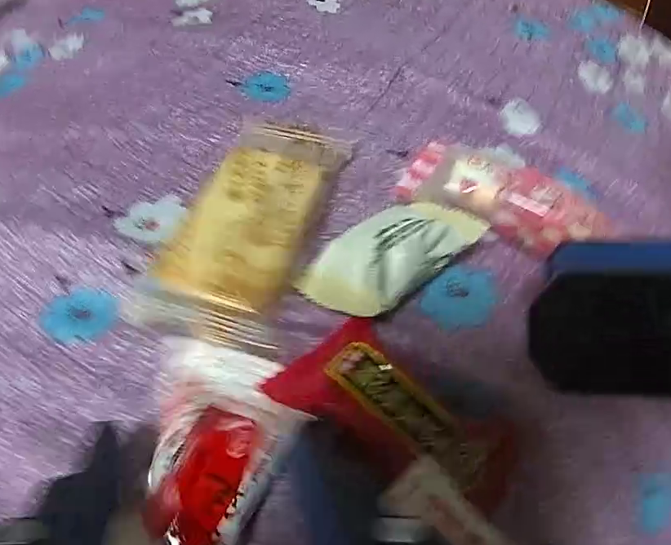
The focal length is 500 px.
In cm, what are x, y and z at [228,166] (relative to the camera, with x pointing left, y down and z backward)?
(3.6, -3.7, -16.9)

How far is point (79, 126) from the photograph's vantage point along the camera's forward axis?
19.2 centimetres

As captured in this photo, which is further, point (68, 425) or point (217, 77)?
point (217, 77)

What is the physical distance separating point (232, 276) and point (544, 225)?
102mm

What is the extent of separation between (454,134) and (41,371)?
179mm

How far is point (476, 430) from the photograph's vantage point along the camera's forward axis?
121 mm

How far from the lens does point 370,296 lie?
13.9cm

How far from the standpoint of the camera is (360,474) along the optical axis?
0.319ft

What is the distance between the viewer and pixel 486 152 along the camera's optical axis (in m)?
0.20

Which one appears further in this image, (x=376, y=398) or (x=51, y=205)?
(x=51, y=205)

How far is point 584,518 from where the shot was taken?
11.9cm

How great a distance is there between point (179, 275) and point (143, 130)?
0.09 metres

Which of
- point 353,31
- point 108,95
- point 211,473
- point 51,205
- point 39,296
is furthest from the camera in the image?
point 353,31

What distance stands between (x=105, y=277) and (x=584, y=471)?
0.16 m

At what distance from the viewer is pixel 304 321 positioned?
14.4 centimetres

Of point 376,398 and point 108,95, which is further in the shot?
point 108,95

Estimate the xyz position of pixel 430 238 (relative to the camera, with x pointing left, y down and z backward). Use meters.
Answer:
(-0.029, -0.010, -0.148)

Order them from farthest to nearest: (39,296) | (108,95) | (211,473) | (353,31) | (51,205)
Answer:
1. (353,31)
2. (108,95)
3. (51,205)
4. (39,296)
5. (211,473)

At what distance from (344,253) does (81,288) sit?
0.273 ft

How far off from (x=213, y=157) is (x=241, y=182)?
28mm

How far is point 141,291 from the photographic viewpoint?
146 millimetres

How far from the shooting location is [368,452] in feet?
0.37

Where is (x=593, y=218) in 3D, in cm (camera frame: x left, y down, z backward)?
(-9.2, -2.0, -15.9)
